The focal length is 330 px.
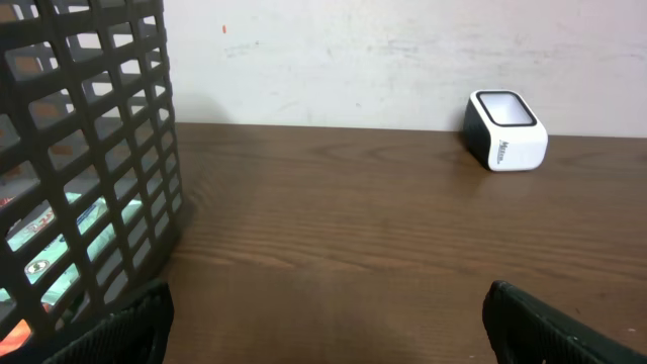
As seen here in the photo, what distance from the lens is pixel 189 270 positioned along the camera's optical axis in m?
0.317

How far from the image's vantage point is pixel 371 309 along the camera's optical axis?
28.3cm

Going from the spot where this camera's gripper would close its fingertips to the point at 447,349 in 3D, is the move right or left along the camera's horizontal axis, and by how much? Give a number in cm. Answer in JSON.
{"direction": "right", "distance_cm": 9.5}

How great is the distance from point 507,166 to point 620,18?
0.294 meters

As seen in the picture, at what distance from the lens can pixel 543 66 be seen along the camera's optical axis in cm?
54.2

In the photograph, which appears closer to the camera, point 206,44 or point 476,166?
point 476,166

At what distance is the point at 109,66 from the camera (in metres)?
0.188

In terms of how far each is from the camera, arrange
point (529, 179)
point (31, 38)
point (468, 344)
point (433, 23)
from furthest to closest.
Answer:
point (433, 23) > point (529, 179) > point (468, 344) > point (31, 38)

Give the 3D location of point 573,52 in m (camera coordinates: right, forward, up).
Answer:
(0.402, 0.528, 0.212)

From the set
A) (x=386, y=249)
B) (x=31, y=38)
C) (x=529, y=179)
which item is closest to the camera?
(x=31, y=38)

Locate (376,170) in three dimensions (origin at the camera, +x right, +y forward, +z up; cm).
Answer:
(7.4, 48.5, 1.8)

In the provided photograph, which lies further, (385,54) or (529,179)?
(385,54)

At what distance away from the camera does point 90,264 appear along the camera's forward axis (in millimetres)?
194

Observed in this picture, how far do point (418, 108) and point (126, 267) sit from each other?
0.511m

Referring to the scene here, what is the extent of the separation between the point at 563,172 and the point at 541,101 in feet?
0.509

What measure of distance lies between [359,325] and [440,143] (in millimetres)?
387

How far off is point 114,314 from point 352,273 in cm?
26.0

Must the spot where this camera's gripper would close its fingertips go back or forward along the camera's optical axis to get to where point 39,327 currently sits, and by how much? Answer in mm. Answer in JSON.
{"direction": "forward", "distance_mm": 68}

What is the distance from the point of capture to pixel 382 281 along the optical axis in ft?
1.014

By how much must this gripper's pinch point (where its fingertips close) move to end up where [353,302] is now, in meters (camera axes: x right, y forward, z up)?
(0.025, 0.194, -0.072)

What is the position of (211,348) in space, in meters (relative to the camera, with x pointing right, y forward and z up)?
(-0.088, 0.251, -0.128)

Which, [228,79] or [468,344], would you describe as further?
[228,79]

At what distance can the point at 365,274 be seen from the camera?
1.037 ft

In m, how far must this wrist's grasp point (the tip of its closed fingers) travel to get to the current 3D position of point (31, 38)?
0.167

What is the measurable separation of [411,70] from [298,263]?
397mm

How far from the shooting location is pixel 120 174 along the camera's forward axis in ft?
0.686

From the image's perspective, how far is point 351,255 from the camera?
1.109 feet
